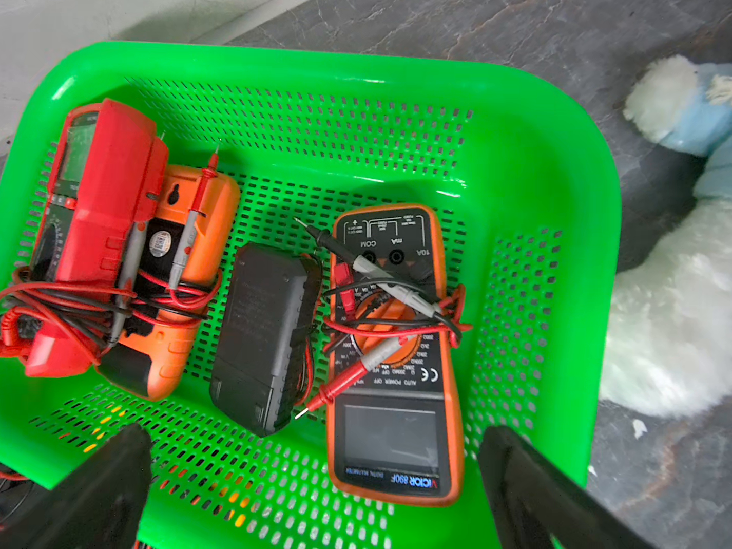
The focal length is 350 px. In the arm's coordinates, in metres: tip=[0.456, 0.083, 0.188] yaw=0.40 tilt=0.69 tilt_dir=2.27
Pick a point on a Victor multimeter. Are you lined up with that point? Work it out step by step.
Victor multimeter: at (392, 360)
Where the gripper would land if lowered vertically: (372, 372)
Error right in the picture ≈ 0.012 m
Error up in the picture ≈ 0.006 m
Picture right, in the arm's axes = (cos(yaw), sin(yaw)) = (cos(0.40), sin(0.40)) = (0.921, 0.389)
Picture up, in the arm's axes = (-sin(yaw), cos(yaw)) = (-0.389, 0.921)
Move = error right · picture right + error up · picture up = 0.012 · (0.921, 0.389) + 0.006 · (-0.389, 0.921) = (0.009, 0.010) m
Goal = tip + move = (0.456, 0.083) + (0.009, 0.010) = (0.465, 0.093) m
Distance to move = √(0.009² + 0.010²) = 0.013 m
Lined up (within 0.02 m)? 0.013 < 0.02, so yes
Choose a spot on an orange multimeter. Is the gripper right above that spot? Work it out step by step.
Orange multimeter: at (199, 211)
Where the gripper would land if lowered vertically: (372, 372)
Error right in the picture ≈ -0.125 m
Error up in the picture ≈ 0.102 m
Picture right, in the arm's axes = (cos(yaw), sin(yaw)) = (cos(0.40), sin(0.40)) = (0.921, 0.389)
Picture up, in the arm's axes = (-sin(yaw), cos(yaw)) = (-0.389, 0.921)
Move = error right · picture right + error up · picture up = -0.125 · (0.921, 0.389) + 0.102 · (-0.389, 0.921) = (-0.155, 0.045) m
Goal = tip + move = (0.456, 0.083) + (-0.155, 0.045) = (0.301, 0.128) m
Distance to move = √((-0.155)² + 0.045²) = 0.161 m
Lined up (within 0.02 m)? 0.161 ≥ 0.02, so no
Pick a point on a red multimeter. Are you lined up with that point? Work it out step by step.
Red multimeter: at (104, 190)
Where the gripper would land if lowered vertically: (372, 372)
Error right in the picture ≈ -0.163 m
Error up in the picture ≈ 0.103 m
Picture right, in the arm's axes = (cos(yaw), sin(yaw)) = (cos(0.40), sin(0.40)) = (0.921, 0.389)
Picture up, in the arm's axes = (-sin(yaw), cos(yaw)) = (-0.389, 0.921)
Move = error right · picture right + error up · picture up = -0.163 · (0.921, 0.389) + 0.103 · (-0.389, 0.921) = (-0.190, 0.031) m
Goal = tip + move = (0.456, 0.083) + (-0.190, 0.031) = (0.266, 0.114) m
Distance to move = √((-0.190)² + 0.031²) = 0.193 m
Lined up (within 0.02 m)? 0.193 ≥ 0.02, so no
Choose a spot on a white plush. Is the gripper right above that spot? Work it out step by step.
White plush: at (701, 281)
Where the gripper would land if lowered vertically: (372, 372)
Error right in the picture ≈ 0.168 m
Error up in the picture ≈ 0.048 m
Picture right, in the arm's axes = (cos(yaw), sin(yaw)) = (cos(0.40), sin(0.40)) = (0.921, 0.389)
Picture up, in the arm's axes = (-sin(yaw), cos(yaw)) = (-0.389, 0.921)
Move = error right · picture right + error up · picture up = 0.168 · (0.921, 0.389) + 0.048 · (-0.389, 0.921) = (0.136, 0.110) m
Goal = tip + move = (0.456, 0.083) + (0.136, 0.110) = (0.592, 0.193) m
Distance to move = √(0.136² + 0.110²) = 0.175 m
Lined up (within 0.02 m)? 0.175 ≥ 0.02, so no
